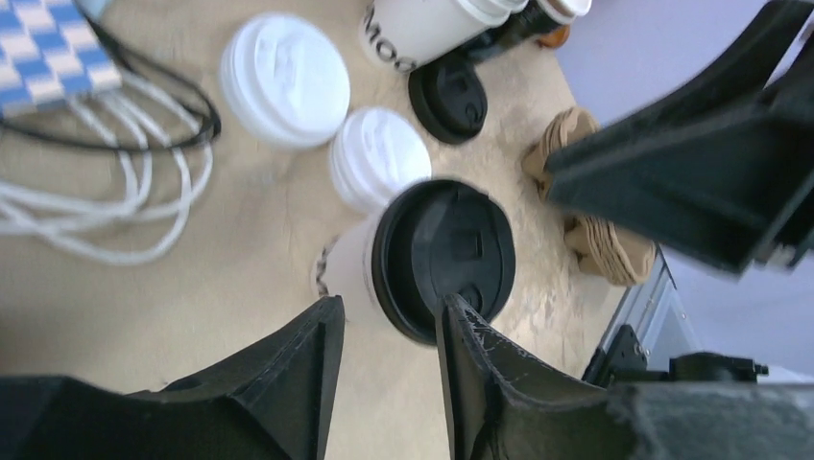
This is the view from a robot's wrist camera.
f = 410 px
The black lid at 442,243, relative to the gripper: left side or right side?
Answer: right
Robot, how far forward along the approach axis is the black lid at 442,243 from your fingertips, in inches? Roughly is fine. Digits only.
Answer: 2
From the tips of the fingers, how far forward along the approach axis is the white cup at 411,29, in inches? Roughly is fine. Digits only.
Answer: 10
